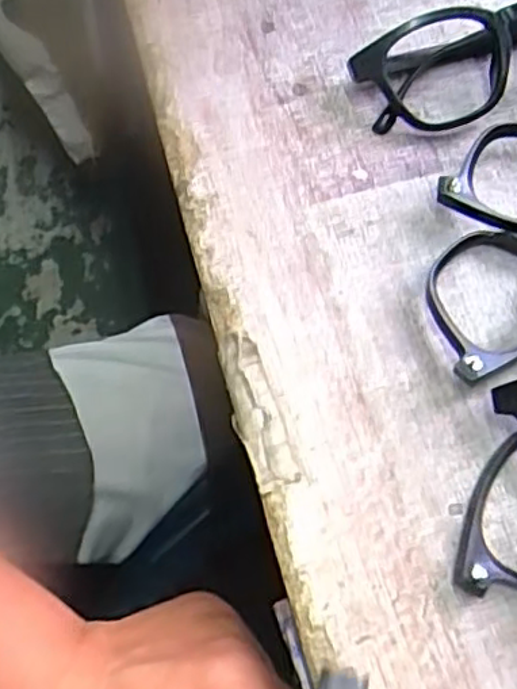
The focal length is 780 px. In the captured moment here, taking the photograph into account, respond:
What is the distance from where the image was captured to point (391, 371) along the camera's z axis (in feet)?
0.94

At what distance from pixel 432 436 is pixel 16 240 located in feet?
3.12

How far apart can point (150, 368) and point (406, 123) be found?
26.5cm

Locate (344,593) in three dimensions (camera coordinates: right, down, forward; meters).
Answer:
(0.028, 0.079, 0.264)

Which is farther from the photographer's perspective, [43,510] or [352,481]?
[43,510]

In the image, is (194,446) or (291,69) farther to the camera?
(194,446)

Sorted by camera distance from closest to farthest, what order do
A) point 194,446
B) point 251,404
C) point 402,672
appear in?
point 402,672
point 251,404
point 194,446

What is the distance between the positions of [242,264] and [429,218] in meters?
0.08

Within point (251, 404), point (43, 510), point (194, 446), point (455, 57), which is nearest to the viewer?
point (251, 404)

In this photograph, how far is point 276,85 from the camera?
327 mm

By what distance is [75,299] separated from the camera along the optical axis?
3.614 feet

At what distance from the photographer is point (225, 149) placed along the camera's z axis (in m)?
0.32

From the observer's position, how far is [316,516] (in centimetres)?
27.2

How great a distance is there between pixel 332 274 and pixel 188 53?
4.82 inches

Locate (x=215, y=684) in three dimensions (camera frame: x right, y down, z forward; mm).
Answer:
(-13, 109, 271)

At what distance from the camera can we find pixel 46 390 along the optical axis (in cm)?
47.7

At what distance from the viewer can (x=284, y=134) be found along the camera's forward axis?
0.32 m

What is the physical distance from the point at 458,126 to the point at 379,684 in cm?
21.0

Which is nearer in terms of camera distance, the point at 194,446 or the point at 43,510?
the point at 43,510

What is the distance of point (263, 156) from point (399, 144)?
0.06m

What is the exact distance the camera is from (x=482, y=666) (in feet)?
0.84

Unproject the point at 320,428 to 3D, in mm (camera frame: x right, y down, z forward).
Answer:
(22, 29, 281)

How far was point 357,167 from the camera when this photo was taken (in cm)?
31.5
